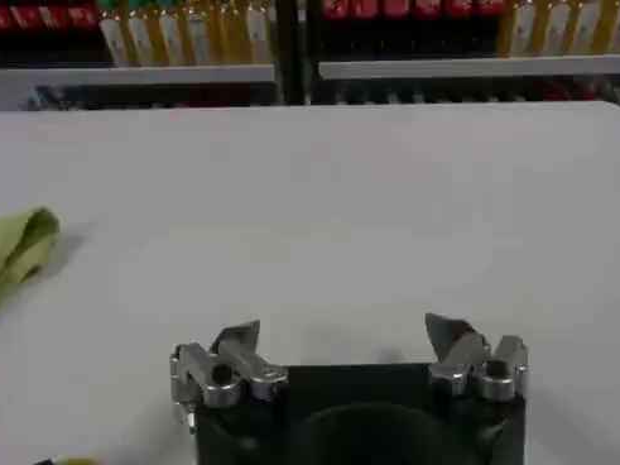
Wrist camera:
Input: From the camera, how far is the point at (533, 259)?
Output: Roughly 0.303 metres.
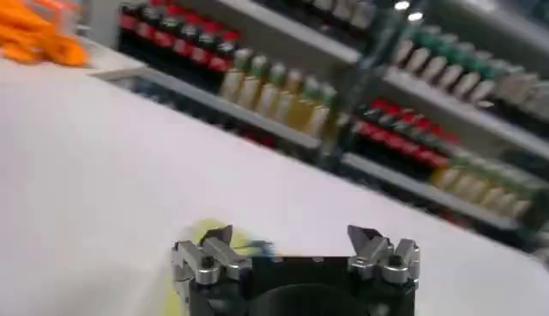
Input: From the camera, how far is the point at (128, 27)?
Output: Roughly 0.999 metres.
